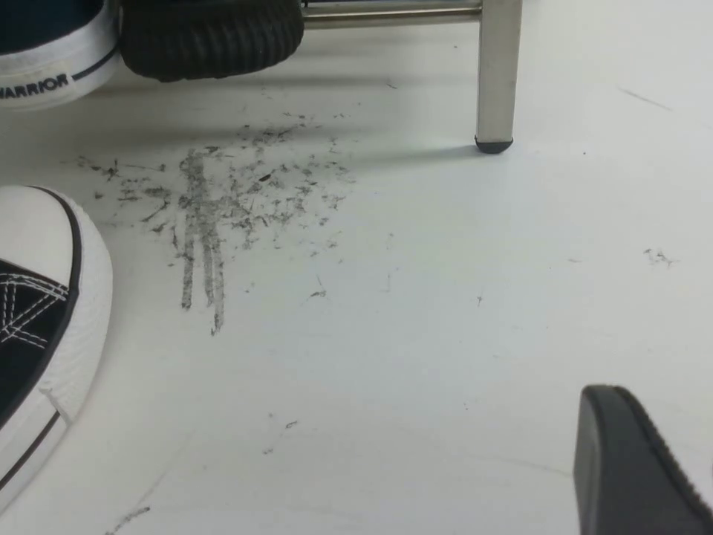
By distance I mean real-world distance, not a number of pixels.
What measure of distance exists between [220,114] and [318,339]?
0.209 metres

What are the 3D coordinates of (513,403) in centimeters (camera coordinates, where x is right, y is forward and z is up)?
(6.2, 26.0, -5.3)

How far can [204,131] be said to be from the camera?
428 millimetres

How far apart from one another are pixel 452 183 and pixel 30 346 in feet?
0.719

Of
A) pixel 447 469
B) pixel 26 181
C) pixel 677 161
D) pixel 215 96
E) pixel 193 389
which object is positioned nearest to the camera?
pixel 447 469

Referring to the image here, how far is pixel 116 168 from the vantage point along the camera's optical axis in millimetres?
403

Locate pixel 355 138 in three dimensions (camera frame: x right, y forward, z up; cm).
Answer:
(0.0, 41.1, 7.8)

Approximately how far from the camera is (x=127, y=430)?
0.268 metres

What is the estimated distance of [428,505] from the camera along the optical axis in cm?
23.2

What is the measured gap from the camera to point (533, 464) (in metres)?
0.240

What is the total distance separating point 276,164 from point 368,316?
5.31 inches

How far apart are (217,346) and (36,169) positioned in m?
0.190

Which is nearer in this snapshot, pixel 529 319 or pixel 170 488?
pixel 170 488

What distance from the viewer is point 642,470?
85 millimetres

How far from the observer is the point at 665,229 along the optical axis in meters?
0.326

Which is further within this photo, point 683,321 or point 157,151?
point 157,151

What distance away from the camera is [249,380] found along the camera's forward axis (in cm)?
28.1

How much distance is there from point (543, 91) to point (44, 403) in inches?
13.33

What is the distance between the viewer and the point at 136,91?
471 millimetres

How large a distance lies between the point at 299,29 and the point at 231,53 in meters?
0.041

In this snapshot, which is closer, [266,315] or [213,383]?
[213,383]

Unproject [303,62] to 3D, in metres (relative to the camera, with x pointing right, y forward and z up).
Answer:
(-0.037, 0.489, 0.146)

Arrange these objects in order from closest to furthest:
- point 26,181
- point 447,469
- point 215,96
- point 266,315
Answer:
point 447,469 < point 266,315 < point 26,181 < point 215,96
